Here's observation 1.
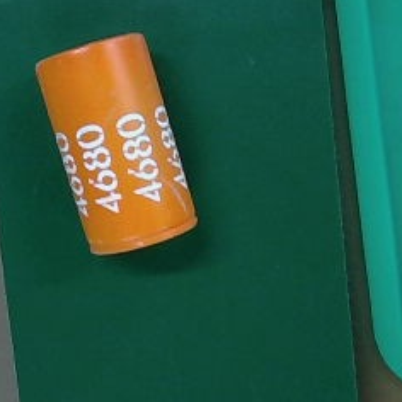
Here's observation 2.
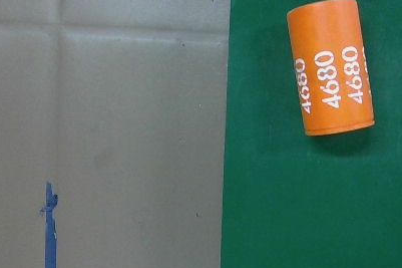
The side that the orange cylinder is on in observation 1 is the left.
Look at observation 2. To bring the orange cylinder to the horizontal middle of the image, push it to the left.
